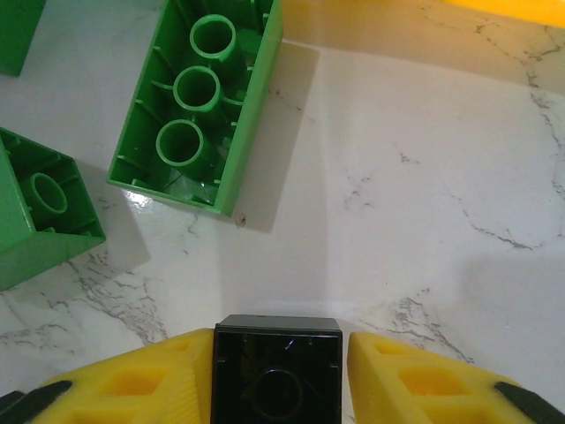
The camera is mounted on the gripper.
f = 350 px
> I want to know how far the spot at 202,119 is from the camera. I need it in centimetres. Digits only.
10.1
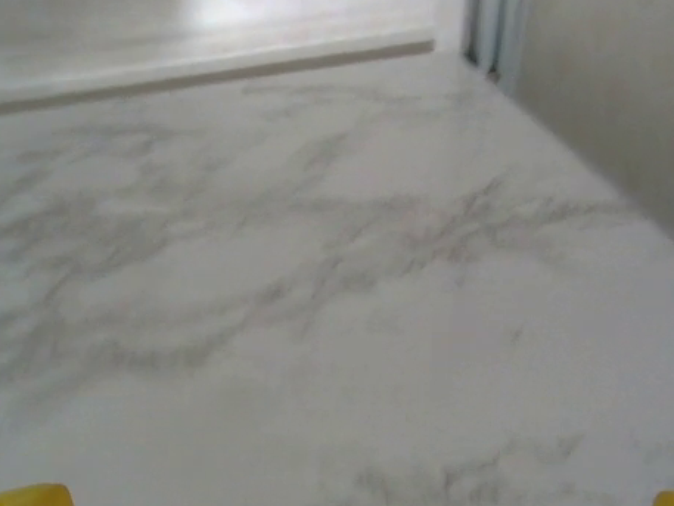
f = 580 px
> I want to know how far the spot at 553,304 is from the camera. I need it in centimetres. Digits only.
24.6
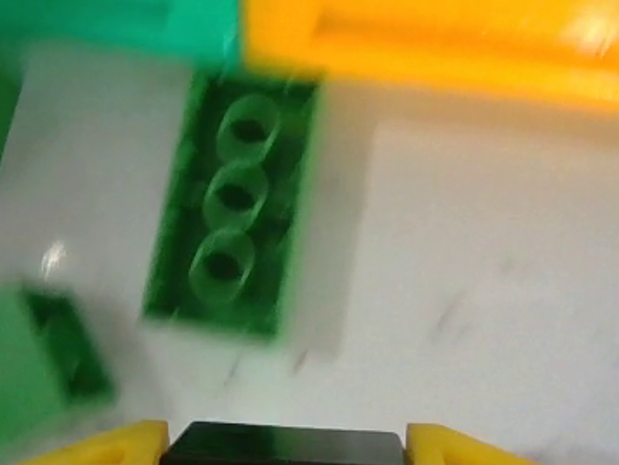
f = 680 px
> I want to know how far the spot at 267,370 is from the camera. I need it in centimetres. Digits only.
16.8
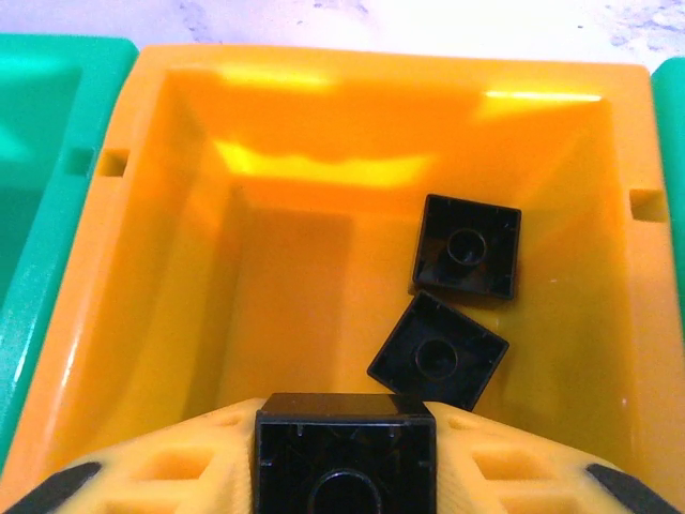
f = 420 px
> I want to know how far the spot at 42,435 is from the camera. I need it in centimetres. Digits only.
7.6
